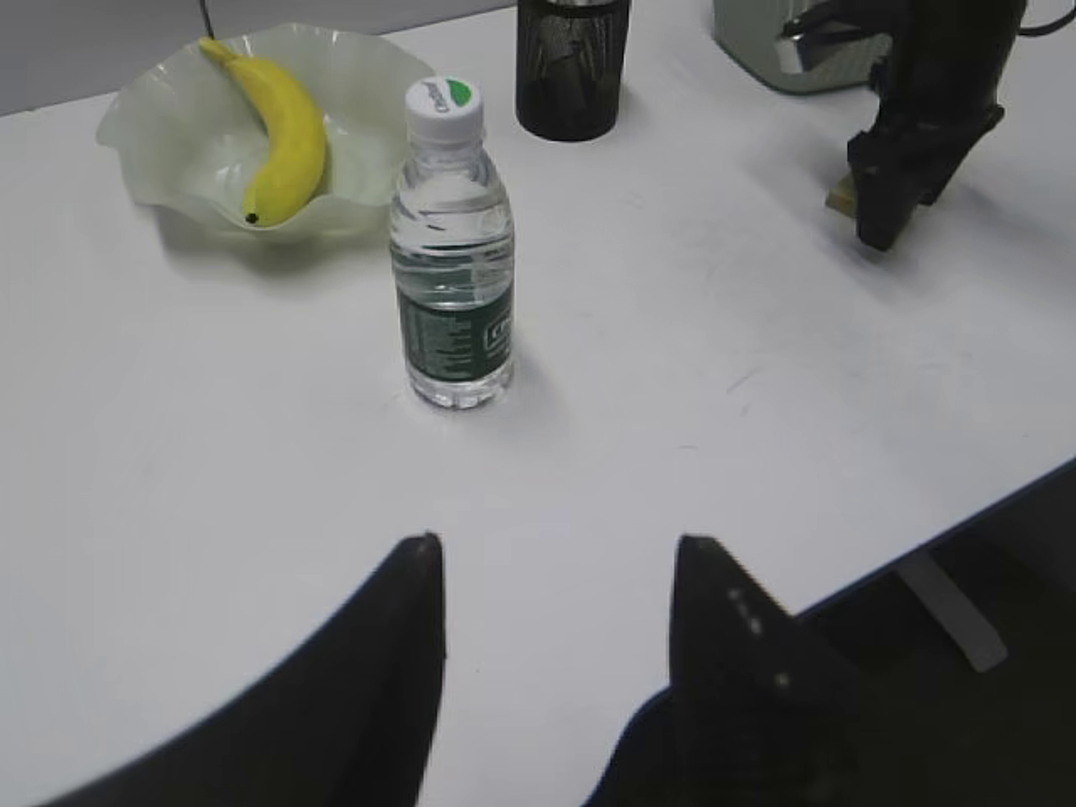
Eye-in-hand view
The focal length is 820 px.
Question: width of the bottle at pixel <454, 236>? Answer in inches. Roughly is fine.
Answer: 2in

